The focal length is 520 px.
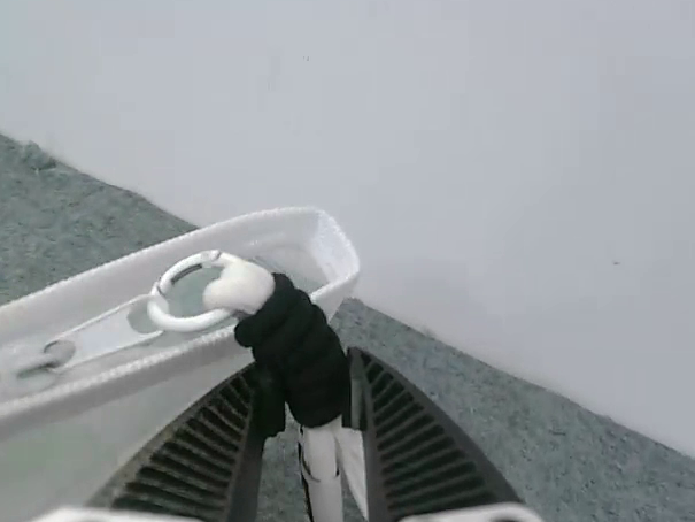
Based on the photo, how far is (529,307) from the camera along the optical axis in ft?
1.36

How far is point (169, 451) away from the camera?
0.09 metres

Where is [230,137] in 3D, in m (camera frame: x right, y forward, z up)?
(-0.095, 0.421, 0.100)

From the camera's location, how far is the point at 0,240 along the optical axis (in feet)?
1.36

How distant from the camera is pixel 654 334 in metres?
0.39

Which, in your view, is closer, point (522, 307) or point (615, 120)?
point (615, 120)

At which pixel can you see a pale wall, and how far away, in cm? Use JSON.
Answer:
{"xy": [489, 133], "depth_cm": 35.4}

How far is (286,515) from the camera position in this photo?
302 millimetres

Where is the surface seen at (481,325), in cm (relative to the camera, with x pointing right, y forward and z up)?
(11.4, 43.7, -5.5)

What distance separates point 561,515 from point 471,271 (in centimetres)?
18.0

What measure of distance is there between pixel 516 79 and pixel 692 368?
25.7 centimetres

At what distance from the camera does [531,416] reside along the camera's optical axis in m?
0.41

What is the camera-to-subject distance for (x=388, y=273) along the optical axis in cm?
44.2

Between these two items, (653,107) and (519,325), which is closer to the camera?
(653,107)

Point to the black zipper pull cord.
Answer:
[295,345]

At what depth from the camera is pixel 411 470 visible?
8.8 cm

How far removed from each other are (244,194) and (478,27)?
229 millimetres

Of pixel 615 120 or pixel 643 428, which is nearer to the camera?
pixel 615 120

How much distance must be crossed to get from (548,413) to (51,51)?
19.91 inches
